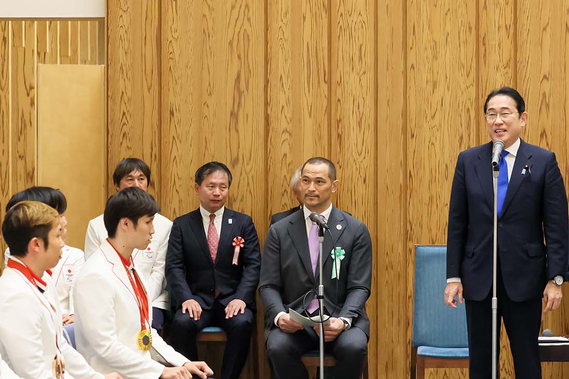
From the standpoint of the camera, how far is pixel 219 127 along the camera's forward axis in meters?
7.34

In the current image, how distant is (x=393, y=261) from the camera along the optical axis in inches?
285

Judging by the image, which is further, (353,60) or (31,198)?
(353,60)

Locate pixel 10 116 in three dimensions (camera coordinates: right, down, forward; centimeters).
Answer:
(-167, -45, 798)

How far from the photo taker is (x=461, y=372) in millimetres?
7275

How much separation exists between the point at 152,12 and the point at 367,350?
2.31 m

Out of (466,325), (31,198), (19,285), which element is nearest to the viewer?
(19,285)

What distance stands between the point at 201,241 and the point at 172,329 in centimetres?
50

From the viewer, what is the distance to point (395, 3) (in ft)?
23.6

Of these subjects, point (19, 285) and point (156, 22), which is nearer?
point (19, 285)

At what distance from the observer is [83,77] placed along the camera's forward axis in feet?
24.7

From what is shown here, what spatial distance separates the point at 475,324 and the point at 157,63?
2.65m

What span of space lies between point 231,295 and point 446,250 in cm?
136

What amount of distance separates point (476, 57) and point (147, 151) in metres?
1.96

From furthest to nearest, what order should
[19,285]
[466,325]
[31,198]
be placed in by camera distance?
1. [466,325]
2. [31,198]
3. [19,285]

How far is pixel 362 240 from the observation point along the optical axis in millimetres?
6633

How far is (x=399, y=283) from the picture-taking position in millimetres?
7234

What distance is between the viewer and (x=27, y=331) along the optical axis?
13.8 feet

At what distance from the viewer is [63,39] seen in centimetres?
838

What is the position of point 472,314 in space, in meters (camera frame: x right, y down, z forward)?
(0.85, 0.57, 5.74)

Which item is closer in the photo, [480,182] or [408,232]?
[480,182]

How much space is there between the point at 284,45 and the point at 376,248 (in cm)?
128

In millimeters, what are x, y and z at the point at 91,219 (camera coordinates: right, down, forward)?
(-1087, 171, 7372)
